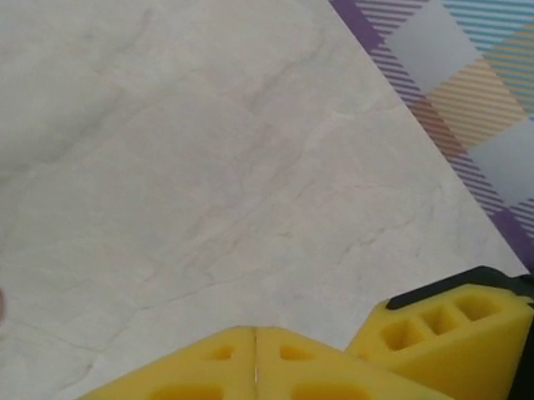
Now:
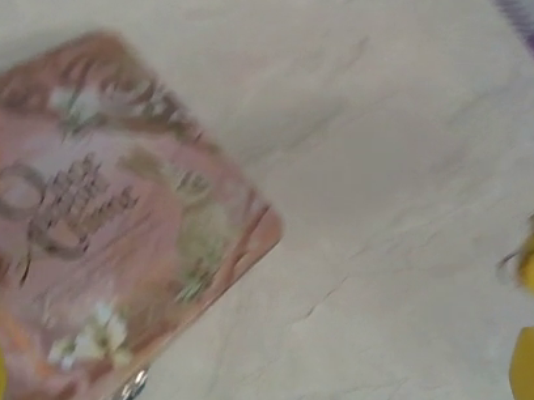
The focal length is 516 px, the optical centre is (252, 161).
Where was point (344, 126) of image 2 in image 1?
[125, 122]
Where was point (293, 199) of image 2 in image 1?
[60, 227]
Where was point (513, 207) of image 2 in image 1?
[325, 188]
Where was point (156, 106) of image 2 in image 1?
out of view
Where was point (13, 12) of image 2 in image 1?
out of view
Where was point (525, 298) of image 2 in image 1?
[340, 288]
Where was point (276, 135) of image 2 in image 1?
[33, 146]
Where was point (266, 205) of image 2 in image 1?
out of view
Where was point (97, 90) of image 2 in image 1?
out of view
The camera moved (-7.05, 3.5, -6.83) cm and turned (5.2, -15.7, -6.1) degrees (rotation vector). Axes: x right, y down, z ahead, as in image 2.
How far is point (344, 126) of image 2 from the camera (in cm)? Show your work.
Same point in image 1: (125, 122)
Lens distortion: small
With the camera's turn undone = (125, 122) rotated by (-5.2, 15.7, 6.1) degrees = (271, 164)
Parallax in x = 271 - 344 = -73 px
Pixels from centre = 271 - 252 = 19 px
Depth = (focal length · move right - pixels from centre · move ahead) / parallax = (516 · (-7.05) - 19 · (-6.83)) / (-73) = (-3637.8 - (-129.77)) / (-73) = -3508.03 / (-73) = 48.1 cm
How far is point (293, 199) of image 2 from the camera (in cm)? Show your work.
Same point in image 1: (60, 227)
Lens distortion: small
With the camera's turn undone = (60, 227) rotated by (-5.2, 15.7, 6.1) degrees = (200, 257)
Parallax in x = 200 - 293 = -93 px
Pixels from centre = 200 - 252 = -52 px
Depth = (focal length · move right - pixels from centre · move ahead) / parallax = (516 · (-7.05) - (-52) · (-6.83)) / (-93) = (-3637.8 - 355.16) / (-93) = -3992.96 / (-93) = 42.9 cm
